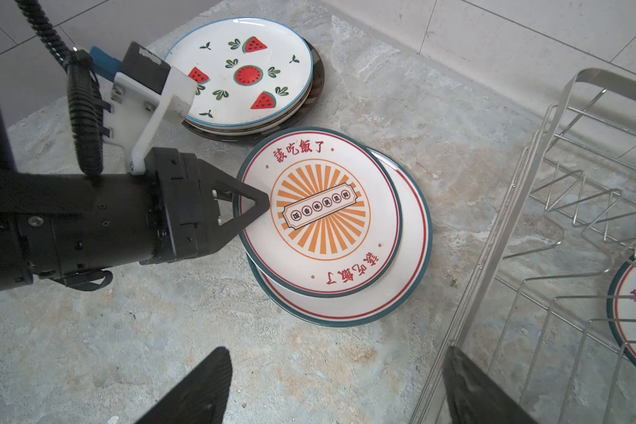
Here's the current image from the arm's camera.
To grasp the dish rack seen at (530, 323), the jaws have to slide right.
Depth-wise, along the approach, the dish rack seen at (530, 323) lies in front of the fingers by 12 cm.
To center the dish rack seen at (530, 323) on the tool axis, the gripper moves 21 cm right and 11 cm down.
